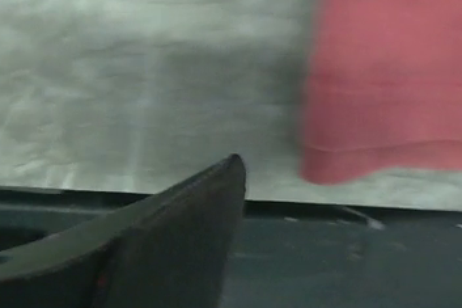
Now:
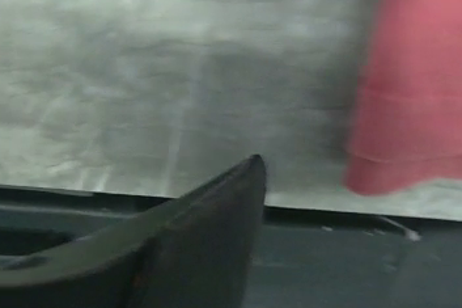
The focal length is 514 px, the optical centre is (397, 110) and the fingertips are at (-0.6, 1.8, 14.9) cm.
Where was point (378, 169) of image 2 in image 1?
[331, 159]
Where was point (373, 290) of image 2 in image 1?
[341, 279]
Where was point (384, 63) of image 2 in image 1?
[329, 58]
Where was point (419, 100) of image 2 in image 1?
[367, 92]
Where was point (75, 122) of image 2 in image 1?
[38, 123]
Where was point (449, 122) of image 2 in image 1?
[399, 113]
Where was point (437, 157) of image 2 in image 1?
[390, 147]
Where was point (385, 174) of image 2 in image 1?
[339, 165]
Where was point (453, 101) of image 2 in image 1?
[401, 92]
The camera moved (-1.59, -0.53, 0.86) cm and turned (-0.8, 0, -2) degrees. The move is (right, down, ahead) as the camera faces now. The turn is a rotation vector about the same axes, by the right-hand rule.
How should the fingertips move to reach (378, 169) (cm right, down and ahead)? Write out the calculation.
Match in image 1: (331, 159)
Lens distortion: small
With the camera's turn undone = (331, 159) rotated by (0.8, 0, 2) degrees = (330, 149)
Parallax in x = 330 - 378 = -48 px
Pixels from centre = 330 - 397 = -67 px
Depth = (focal length · move right - pixels from centre · move ahead) / parallax = (514 · (-1.59) - (-67) · 0.86) / (-48) = (-817.26 - (-57.62)) / (-48) = -759.64 / (-48) = 15.8 cm
Right of the camera = (x - centre x) · depth / focal length = (378 - 397) · 15.8 / 514 = -0.6 cm
Down from the camera = (y - centre y) · depth / focal length = (169 - 110) · 15.8 / 514 = 1.8 cm
From the fingertips = (right, down, depth) - fingertips = (-0.6, 1.8, 15.8) - (-0.6, 1.8, 14.9) = (0.0, 0.0, 0.9) cm
Between the fingers? maybe
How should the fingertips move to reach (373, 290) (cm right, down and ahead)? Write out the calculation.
Match in image 1: (341, 279)
Lens distortion: small
With the camera's turn undone = (341, 279) rotated by (0.8, 0, 2) degrees = (336, 269)
Parallax in x = 336 - 373 = -37 px
Pixels from centre = 336 - 397 = -61 px
Depth = (focal length · move right - pixels from centre · move ahead) / parallax = (514 · (-1.59) - (-61) · 0.86) / (-37) = (-817.26 - (-52.46)) / (-37) = -764.8 / (-37) = 20.7 cm
Right of the camera = (x - centre x) · depth / focal length = (373 - 397) · 20.7 / 514 = -1.0 cm
Down from the camera = (y - centre y) · depth / focal length = (290 - 110) · 20.7 / 514 = 7.2 cm
From the fingertips = (right, down, depth) - fingertips = (-1.0, 7.2, 20.7) - (-0.6, 1.8, 14.9) = (-0.4, 5.4, 5.8) cm
Between the fingers? no
